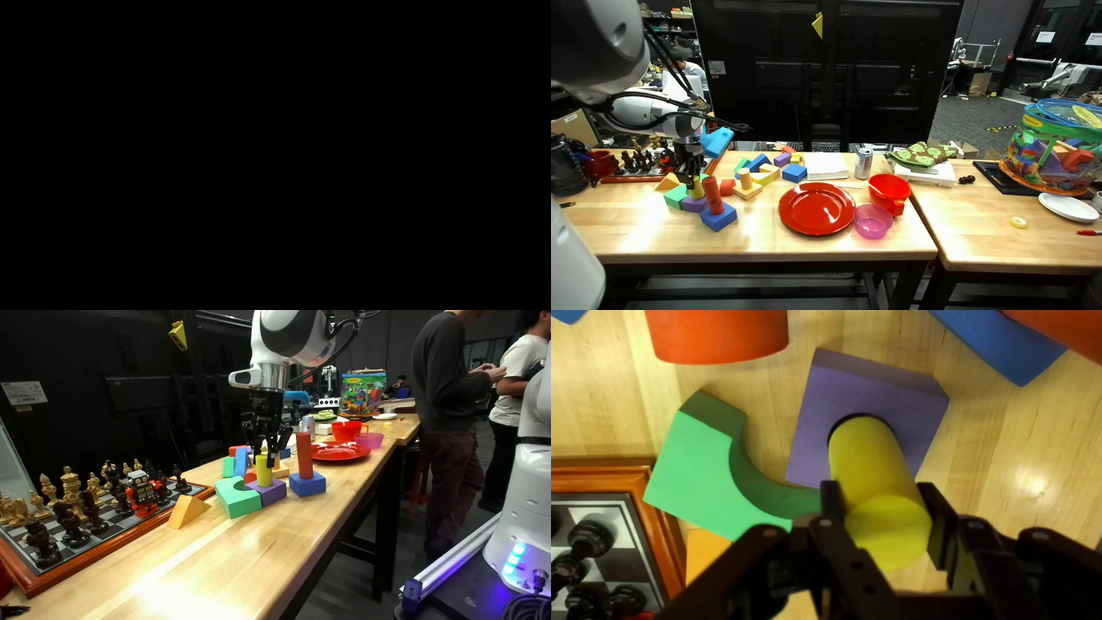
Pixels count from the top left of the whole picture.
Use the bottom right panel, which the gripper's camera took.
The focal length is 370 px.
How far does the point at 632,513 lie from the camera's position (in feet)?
0.880

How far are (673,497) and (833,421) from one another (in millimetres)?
118

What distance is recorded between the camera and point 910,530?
0.146m

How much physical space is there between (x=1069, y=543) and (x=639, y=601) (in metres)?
0.322

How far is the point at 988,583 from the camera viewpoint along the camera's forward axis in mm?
91

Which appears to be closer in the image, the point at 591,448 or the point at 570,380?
the point at 570,380

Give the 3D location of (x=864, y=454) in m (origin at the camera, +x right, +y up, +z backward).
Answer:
(0.017, 0.005, -0.169)

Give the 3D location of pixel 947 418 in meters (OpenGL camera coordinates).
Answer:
(0.079, 0.031, -0.243)

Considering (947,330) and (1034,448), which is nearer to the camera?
(947,330)

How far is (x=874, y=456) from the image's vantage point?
166 millimetres

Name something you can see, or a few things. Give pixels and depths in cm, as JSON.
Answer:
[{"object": "curved cut-out", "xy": [690, 469], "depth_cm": 22.4}, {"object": "purple block", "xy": [812, 434], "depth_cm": 21.1}, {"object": "yellow cylinder", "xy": [872, 459], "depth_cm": 16.3}]

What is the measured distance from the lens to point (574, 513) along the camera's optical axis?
27.2 centimetres

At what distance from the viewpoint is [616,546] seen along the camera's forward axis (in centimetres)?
28.7

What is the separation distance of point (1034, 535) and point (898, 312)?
14.4cm

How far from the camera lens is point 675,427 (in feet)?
0.693

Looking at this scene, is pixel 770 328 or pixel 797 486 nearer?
pixel 770 328

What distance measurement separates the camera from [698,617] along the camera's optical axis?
82mm

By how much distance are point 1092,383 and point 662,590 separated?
0.351 metres
